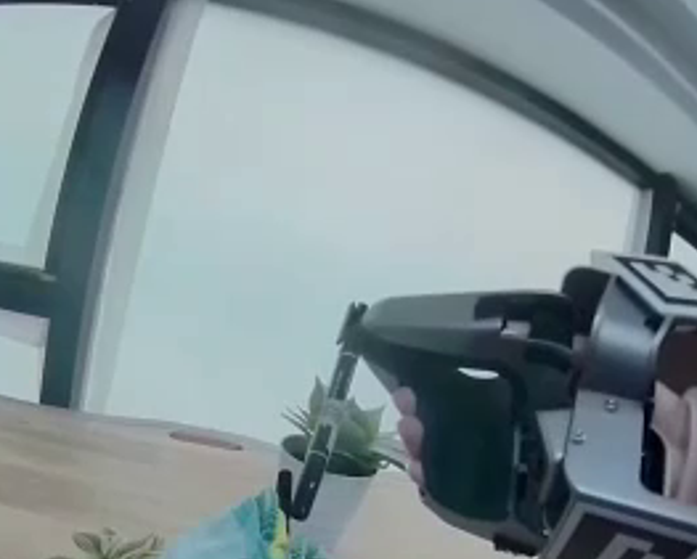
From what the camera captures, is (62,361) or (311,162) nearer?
(62,361)

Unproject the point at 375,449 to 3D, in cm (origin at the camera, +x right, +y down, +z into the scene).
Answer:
(3.1, 16.8, 37.8)

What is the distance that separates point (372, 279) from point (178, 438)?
25.30 inches

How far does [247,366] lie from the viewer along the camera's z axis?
94.4cm

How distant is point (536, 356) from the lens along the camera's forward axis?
0.572 feet

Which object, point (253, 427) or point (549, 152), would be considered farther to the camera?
point (549, 152)

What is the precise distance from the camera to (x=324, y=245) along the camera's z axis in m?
1.010

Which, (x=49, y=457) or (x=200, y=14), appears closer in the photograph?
(x=49, y=457)

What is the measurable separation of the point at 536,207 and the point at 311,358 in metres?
0.801

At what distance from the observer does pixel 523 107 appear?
3.850ft

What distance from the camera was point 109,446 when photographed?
1.433 ft

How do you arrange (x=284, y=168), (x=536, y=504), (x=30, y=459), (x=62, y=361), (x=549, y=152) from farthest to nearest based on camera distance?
1. (x=549, y=152)
2. (x=284, y=168)
3. (x=62, y=361)
4. (x=30, y=459)
5. (x=536, y=504)

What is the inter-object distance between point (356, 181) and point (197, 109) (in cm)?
43.0

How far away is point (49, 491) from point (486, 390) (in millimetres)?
411

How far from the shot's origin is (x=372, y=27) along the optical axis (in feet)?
3.352

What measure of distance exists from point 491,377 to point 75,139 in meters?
0.952

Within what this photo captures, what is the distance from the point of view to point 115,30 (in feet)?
2.625

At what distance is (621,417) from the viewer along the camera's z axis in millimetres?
137

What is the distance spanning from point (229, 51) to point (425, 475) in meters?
1.089

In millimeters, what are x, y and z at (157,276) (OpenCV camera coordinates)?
(-452, -20, 893)

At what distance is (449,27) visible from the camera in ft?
3.330

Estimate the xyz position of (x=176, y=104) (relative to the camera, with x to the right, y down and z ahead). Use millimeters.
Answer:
(-403, -449, 923)

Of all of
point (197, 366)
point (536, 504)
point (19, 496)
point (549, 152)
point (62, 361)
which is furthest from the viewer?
point (549, 152)
